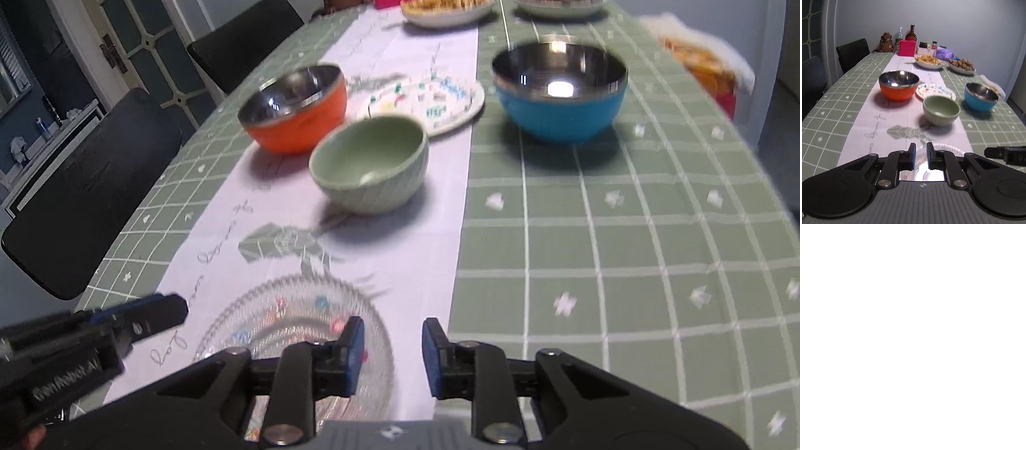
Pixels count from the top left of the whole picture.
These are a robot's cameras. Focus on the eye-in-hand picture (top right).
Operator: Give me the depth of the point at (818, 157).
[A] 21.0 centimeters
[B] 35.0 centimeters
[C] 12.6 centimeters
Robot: [A] 21.0 centimeters
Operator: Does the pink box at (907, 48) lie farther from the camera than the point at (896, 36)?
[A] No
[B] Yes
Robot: [A] No
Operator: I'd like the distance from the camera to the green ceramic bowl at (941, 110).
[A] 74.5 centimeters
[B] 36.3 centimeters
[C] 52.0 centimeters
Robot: [B] 36.3 centimeters
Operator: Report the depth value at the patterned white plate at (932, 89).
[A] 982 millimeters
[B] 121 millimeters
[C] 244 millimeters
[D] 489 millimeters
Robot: [D] 489 millimeters
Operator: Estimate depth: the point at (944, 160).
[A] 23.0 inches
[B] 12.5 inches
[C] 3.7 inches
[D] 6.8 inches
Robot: [C] 3.7 inches
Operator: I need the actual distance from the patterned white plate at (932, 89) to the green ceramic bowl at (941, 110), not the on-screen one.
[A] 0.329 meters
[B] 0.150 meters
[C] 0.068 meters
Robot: [B] 0.150 meters
